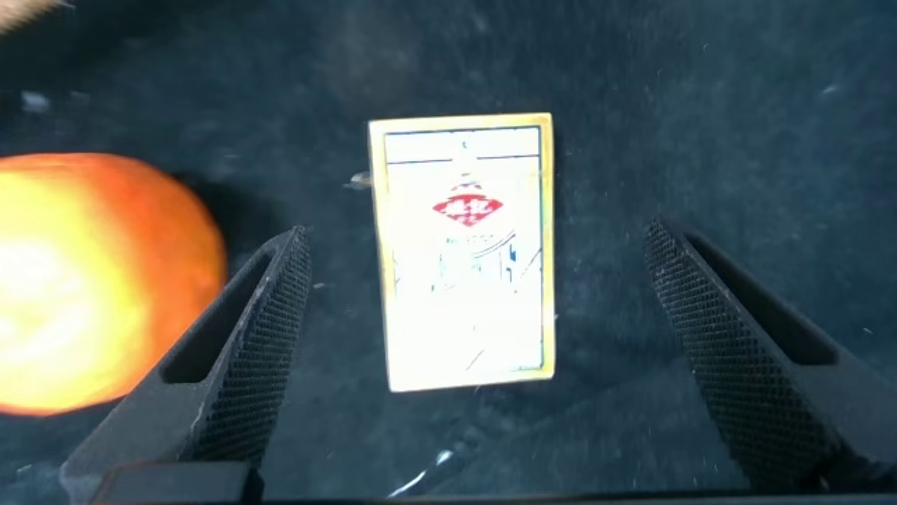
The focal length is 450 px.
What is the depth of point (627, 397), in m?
0.19
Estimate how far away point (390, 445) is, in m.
0.19
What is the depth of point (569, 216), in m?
0.18
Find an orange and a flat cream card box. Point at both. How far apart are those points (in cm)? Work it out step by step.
Orange: pixel (93, 281), depth ≈ 10.7 cm
Flat cream card box: pixel (464, 253), depth ≈ 16.0 cm
Offset in the image plane ≈ 9.1 cm
Depth offset = 16.0 - 10.7 = 5.3 cm
Total distance = √(offset in the image plane² + depth offset²) = √(9.1² + 5.3²) = 10.5 cm
